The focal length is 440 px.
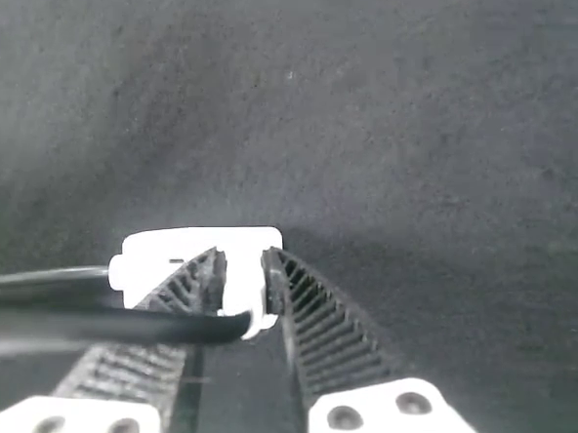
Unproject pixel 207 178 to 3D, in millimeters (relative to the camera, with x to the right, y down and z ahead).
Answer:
(-28, -13, 150)

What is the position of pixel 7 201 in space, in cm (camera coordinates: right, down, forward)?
(-10.6, -0.6, 16.5)

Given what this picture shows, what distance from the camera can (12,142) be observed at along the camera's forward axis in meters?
0.16

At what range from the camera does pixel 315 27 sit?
0.470ft

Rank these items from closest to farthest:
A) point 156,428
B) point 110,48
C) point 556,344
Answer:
1. point 156,428
2. point 556,344
3. point 110,48

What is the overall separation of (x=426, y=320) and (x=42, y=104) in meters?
0.15

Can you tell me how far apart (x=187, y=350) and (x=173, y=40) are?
0.11 metres

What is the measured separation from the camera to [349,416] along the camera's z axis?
79mm

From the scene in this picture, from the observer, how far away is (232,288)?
0.12 m

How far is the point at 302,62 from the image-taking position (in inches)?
5.68

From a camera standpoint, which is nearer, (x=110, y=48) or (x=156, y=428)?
(x=156, y=428)

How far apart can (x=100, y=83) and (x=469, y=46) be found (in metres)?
0.12

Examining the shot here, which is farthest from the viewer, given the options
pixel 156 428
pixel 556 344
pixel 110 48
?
pixel 110 48

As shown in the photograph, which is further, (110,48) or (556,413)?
(110,48)

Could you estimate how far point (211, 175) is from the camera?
15.0 centimetres

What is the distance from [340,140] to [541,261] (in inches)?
2.71

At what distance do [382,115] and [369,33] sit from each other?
2.6 cm

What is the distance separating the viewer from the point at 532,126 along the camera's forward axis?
0.433 feet

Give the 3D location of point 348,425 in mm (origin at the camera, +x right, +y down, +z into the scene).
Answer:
(10, 36, 78)

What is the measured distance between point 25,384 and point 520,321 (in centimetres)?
17.2

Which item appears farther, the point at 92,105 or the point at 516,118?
the point at 92,105

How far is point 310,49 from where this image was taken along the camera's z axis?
144mm

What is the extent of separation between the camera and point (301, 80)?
144mm
